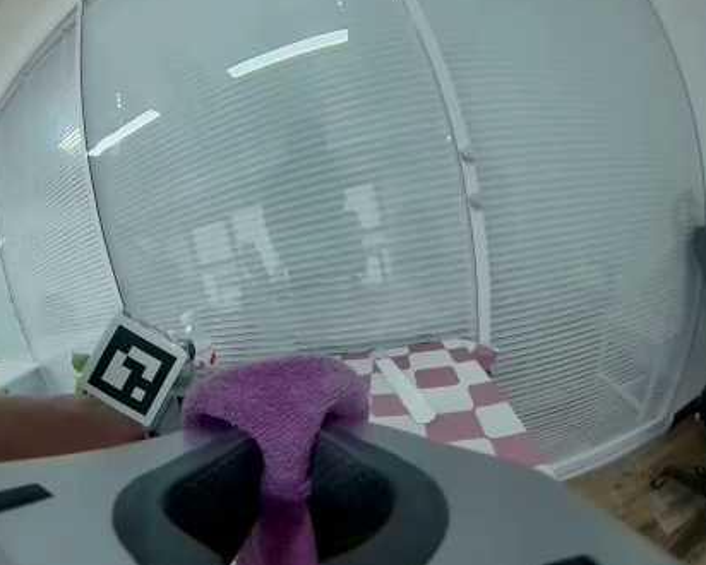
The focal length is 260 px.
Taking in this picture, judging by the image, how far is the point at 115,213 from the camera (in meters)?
0.61

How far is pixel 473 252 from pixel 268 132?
0.59 meters

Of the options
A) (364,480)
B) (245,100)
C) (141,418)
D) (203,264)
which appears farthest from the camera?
(203,264)

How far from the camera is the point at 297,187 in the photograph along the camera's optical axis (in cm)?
61.2

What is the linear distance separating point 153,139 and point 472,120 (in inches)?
34.18

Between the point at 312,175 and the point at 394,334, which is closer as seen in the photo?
the point at 312,175

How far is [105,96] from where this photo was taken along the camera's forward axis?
20.06 inches

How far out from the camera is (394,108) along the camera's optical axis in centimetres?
56.7

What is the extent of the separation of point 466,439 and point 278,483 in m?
0.38

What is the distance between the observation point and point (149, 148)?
570 mm

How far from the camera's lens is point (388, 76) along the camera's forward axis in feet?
1.79

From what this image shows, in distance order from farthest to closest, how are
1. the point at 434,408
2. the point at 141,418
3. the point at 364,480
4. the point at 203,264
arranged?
the point at 203,264, the point at 434,408, the point at 141,418, the point at 364,480

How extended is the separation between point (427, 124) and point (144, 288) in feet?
3.13

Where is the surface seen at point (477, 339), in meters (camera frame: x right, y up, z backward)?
(0.332, -0.148, -0.676)

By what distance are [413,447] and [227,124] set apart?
76.4 centimetres

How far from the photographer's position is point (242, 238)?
0.64 m

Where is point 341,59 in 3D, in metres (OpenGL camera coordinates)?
(0.001, 0.553, -0.534)

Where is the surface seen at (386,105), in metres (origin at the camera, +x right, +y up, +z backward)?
(0.097, 0.422, -0.565)

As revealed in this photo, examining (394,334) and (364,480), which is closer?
(364,480)

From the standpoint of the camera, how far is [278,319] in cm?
69.0

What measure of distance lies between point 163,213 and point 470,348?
0.92 m

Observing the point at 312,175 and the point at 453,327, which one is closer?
the point at 312,175

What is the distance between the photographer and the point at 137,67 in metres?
0.50
